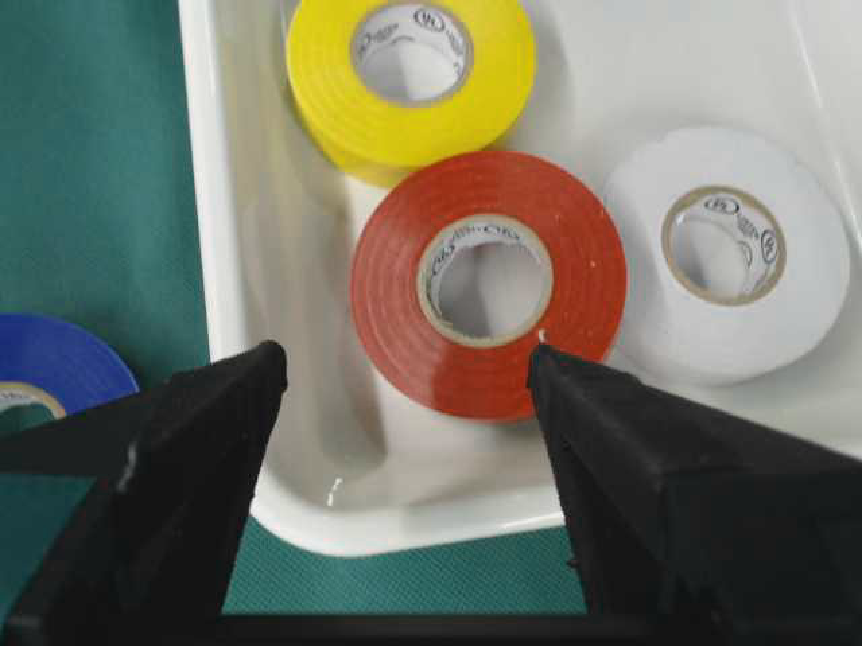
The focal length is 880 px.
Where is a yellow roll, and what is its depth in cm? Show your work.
Pixel: (379, 137)
Edge pixels: (294, 93), (528, 93)
Span in the image = 528 - 294 = 234 px
Actual span: about 6.9 cm
Distance = focal length * actual span / span in the image = 880 * 6.9 / 234 = 25.9 cm
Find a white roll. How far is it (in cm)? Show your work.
Pixel: (732, 232)
Edge pixels: (718, 128), (739, 379)
Span in the image = sqrt((739 - 718)^2 + (379 - 128)^2) = 252 px
Actual span: about 7.6 cm
Distance = focal length * actual span / span in the image = 880 * 7.6 / 252 = 26.5 cm
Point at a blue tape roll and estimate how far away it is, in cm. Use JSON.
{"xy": [49, 355], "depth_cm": 23.1}
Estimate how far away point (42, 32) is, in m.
0.275
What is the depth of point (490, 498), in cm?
20.6
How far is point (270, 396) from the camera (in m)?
0.144
